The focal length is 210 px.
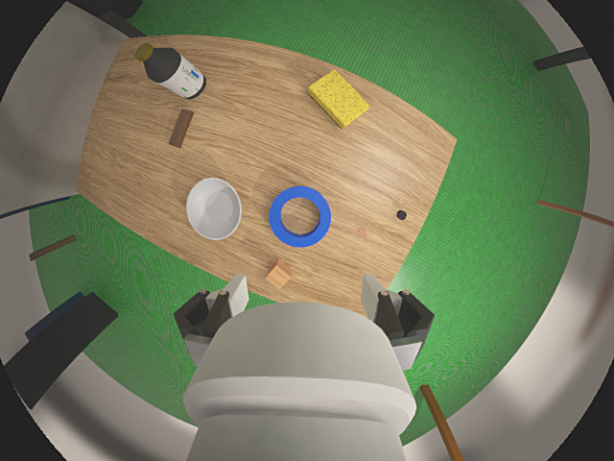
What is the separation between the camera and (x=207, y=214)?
0.40m

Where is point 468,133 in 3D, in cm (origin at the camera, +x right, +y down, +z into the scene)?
(116.4, -70.1, 105.0)

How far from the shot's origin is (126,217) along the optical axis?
399mm

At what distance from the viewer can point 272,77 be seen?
33.0cm

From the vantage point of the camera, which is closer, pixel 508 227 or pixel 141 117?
pixel 141 117

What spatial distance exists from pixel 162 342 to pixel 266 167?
2188 mm

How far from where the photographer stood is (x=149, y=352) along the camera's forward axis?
1591 mm

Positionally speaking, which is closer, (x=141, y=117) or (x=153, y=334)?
(x=141, y=117)

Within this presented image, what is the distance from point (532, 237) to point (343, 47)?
255.6cm

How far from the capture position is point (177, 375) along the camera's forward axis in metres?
1.67

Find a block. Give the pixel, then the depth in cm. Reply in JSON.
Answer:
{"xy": [279, 274], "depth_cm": 39.5}

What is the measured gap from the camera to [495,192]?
1159 mm

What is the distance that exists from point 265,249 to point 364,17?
1.63 meters

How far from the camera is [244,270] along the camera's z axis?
0.43 metres

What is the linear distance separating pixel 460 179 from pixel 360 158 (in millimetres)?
1254

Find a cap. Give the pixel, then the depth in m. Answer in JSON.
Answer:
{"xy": [401, 214], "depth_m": 0.393}

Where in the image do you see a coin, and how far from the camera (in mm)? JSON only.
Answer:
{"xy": [362, 232], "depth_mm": 412}

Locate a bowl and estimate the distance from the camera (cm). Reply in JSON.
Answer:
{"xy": [214, 208], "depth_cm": 39.4}

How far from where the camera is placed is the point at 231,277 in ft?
1.44

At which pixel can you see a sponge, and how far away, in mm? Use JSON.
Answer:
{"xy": [338, 99], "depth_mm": 314}

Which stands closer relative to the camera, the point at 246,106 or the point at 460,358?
the point at 246,106

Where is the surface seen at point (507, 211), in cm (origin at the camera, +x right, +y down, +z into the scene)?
(176.4, -16.4, 119.8)

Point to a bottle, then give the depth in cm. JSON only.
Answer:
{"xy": [171, 70], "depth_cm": 21.4}
